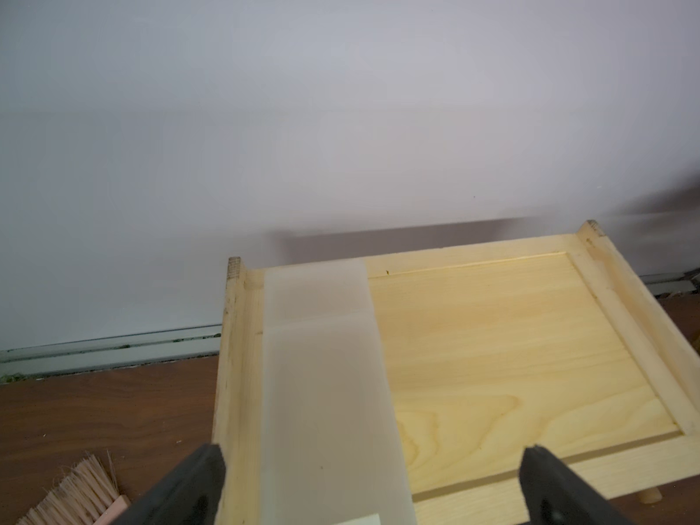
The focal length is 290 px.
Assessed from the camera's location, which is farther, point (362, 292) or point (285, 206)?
point (285, 206)

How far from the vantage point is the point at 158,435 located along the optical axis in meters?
0.372

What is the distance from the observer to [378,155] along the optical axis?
26.7cm

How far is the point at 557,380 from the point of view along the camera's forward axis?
0.189 meters

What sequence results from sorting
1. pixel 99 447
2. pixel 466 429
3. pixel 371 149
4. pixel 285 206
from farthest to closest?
pixel 99 447
pixel 285 206
pixel 371 149
pixel 466 429

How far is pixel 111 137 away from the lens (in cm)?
23.7

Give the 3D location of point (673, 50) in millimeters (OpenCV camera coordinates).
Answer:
(251, -154, 218)

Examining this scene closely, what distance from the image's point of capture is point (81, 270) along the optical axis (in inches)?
13.22

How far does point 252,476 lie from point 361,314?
0.326ft

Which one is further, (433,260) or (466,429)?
(433,260)

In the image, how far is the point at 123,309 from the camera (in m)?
0.395

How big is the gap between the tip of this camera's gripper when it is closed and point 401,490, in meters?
0.063

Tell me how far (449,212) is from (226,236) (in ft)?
0.797

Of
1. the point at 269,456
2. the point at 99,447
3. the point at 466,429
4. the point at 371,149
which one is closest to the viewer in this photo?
the point at 269,456

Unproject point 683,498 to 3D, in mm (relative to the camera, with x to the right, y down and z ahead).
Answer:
(411, 270, 311)

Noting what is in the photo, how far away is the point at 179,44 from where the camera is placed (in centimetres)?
19.8

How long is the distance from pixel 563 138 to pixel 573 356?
191 millimetres

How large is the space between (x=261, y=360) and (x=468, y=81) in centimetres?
23.6

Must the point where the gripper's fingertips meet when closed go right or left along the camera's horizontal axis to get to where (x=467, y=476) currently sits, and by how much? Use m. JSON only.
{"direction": "right", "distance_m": 0.061}

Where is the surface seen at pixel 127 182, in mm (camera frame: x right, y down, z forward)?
(-184, -61, 266)

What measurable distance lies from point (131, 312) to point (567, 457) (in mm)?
482

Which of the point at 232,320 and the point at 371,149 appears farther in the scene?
the point at 371,149

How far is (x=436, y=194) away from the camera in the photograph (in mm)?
307

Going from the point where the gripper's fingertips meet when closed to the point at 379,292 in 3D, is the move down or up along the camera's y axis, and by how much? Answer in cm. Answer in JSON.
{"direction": "up", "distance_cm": 3.3}

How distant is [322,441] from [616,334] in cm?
22.8

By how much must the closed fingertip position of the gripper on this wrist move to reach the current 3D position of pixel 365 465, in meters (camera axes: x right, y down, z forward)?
(0.000, 0.037, 0.047)

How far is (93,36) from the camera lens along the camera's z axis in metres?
0.193
